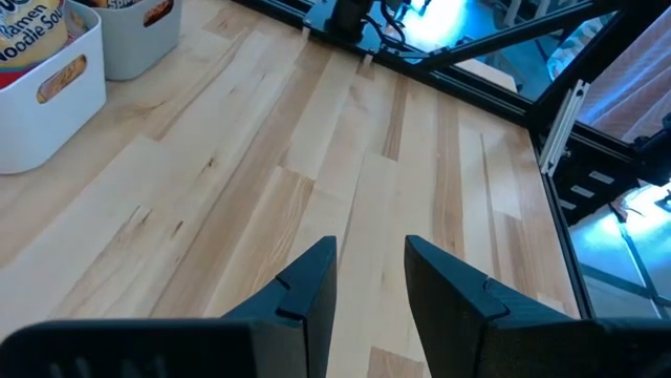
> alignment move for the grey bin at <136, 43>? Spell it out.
Twenty-one centimetres to the left / eight centimetres up
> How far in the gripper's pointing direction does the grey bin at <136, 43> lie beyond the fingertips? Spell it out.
Twenty-seven centimetres
